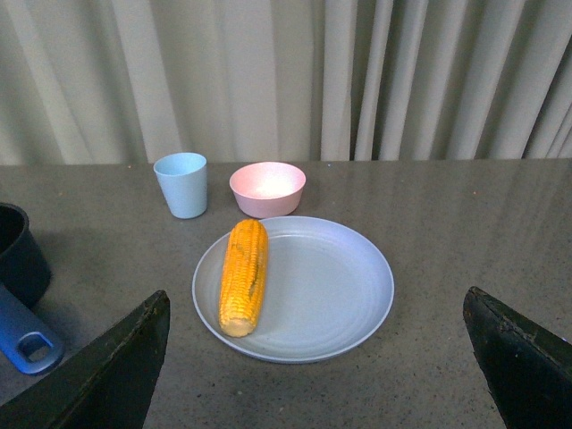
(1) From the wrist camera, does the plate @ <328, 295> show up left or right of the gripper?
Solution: right
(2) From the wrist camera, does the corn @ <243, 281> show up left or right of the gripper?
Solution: left
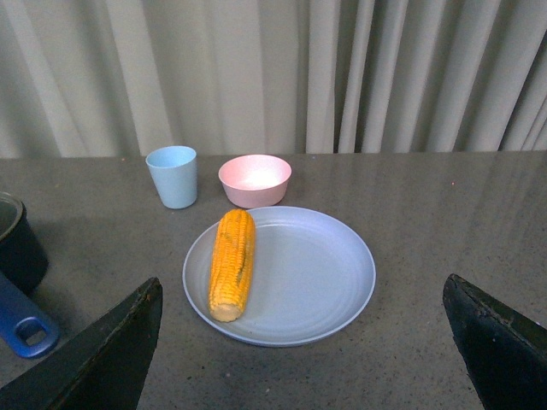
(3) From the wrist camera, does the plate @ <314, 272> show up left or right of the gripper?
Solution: right
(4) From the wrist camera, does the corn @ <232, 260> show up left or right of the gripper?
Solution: left
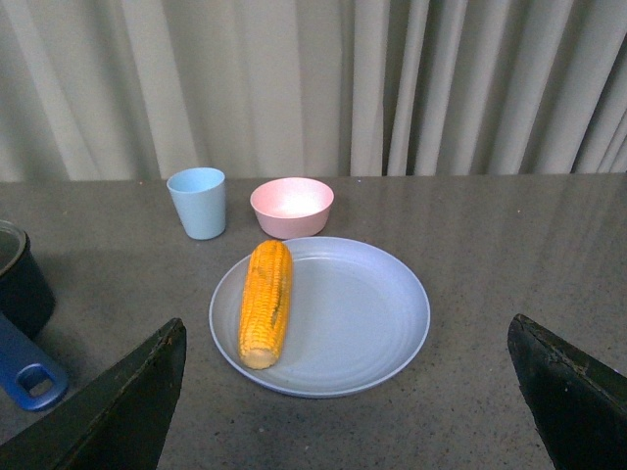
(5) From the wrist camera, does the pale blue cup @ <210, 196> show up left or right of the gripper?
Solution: left
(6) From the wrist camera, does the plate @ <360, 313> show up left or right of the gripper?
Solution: right
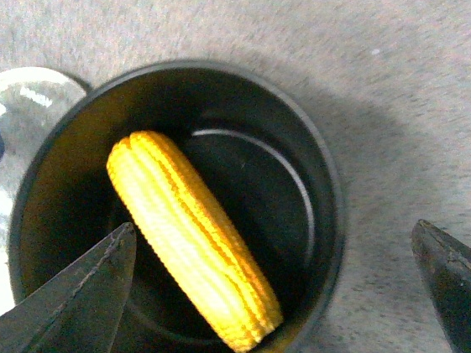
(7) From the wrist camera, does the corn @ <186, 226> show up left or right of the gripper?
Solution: left
